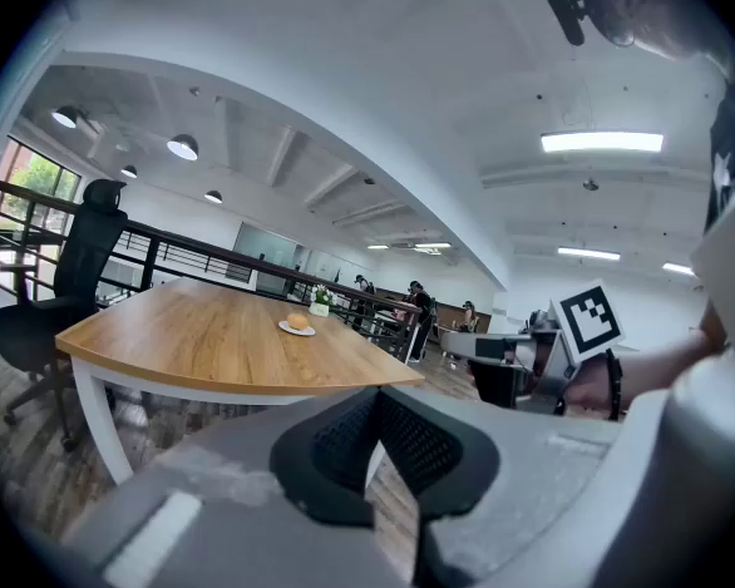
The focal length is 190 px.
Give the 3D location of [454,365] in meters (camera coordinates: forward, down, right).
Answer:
(4.070, 1.690, 2.029)

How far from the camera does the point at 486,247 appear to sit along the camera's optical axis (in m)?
3.091

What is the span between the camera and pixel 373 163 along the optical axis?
1.511 metres

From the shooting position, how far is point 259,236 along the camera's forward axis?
17.502ft

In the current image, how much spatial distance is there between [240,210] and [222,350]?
6.157 meters

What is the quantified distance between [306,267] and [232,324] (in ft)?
19.201

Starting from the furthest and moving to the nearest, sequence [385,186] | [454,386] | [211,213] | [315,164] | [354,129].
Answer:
[211,213], [315,164], [454,386], [385,186], [354,129]

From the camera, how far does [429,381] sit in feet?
9.208

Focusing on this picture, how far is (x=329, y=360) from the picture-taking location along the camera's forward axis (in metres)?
0.577

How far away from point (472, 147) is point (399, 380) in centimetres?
339.9

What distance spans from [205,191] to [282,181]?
7.734 feet

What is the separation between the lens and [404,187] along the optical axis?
1745 millimetres

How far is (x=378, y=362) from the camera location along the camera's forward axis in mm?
693

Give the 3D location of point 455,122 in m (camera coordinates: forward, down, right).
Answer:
(1.999, -2.496, 1.286)

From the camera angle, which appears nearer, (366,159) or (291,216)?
(366,159)

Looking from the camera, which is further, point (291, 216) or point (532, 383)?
point (291, 216)

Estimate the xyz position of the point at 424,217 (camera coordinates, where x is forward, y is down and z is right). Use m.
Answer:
(2.208, -0.959, 0.715)

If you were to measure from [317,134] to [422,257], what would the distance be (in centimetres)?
513.0

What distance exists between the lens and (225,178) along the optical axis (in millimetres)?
4253

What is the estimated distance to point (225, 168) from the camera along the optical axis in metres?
4.167

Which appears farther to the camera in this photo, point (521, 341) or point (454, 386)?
point (454, 386)

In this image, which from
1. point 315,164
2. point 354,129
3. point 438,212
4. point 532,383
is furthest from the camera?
point 315,164

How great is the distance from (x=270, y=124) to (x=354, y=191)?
7.926ft
